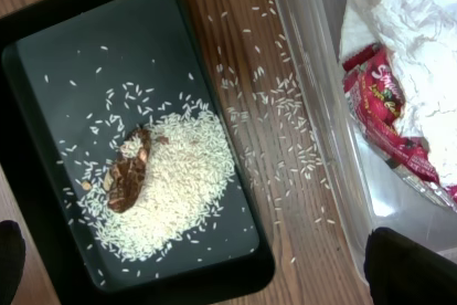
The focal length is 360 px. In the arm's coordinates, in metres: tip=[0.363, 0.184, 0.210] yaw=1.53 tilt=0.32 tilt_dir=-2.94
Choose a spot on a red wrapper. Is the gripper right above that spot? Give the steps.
Red wrapper: at (370, 85)
Where the gripper would land: (215, 119)
Gap right in the picture ≈ 0.116 m
Gap up in the picture ≈ 0.033 m
Picture right, in the arm's axes = (cos(yaw), sin(yaw)) = (cos(1.53), sin(1.53)) = (0.041, 0.999)
Picture up, in the arm's axes = (-sin(yaw), cos(yaw)) = (-0.999, 0.041)
Move = gap right · picture right + gap up · picture up = 0.116 · (0.041, 0.999) + 0.033 · (-0.999, 0.041) = (-0.028, 0.117) m
Target = tip + move = (0.363, 0.184) + (-0.028, 0.117) = (0.335, 0.301) m
Length of the move = √((-0.028)² + 0.117²) = 0.120 m
Lined up (within 0.02 m)? 0.120 ≥ 0.02, so no
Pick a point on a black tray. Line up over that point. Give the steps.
Black tray: at (32, 117)
Where the gripper would land: (215, 119)
Gap right in the picture ≈ -0.165 m
Gap up in the picture ≈ -0.003 m
Picture right, in the arm's axes = (cos(yaw), sin(yaw)) = (cos(1.53), sin(1.53)) = (0.041, 0.999)
Picture up, in the arm's axes = (-sin(yaw), cos(yaw)) = (-0.999, 0.041)
Move = gap right · picture right + gap up · picture up = -0.165 · (0.041, 0.999) + (-0.003) · (-0.999, 0.041) = (-0.004, -0.165) m
Target = tip + move = (0.363, 0.184) + (-0.004, -0.165) = (0.359, 0.019) m
Length of the move = √((-0.004)² + (-0.165)²) = 0.165 m
Lined up before the move (within 0.02 m)? 0.165 ≥ 0.02, so no
